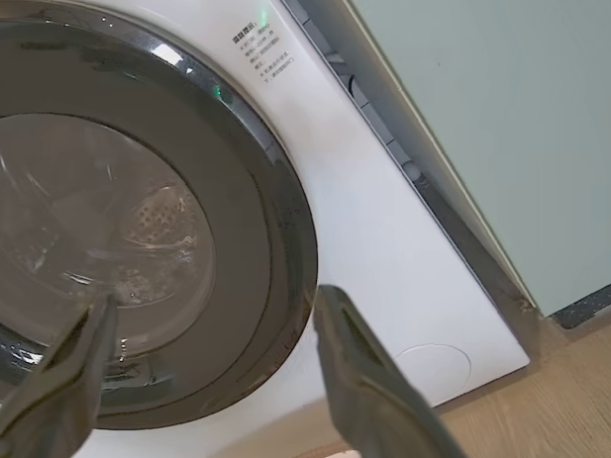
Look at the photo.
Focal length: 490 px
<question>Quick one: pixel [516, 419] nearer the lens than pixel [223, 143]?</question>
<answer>No</answer>
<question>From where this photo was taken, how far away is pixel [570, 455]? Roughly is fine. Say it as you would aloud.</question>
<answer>Twenty-three inches</answer>
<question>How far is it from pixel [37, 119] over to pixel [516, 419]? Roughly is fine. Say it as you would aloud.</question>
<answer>Twenty-five inches</answer>
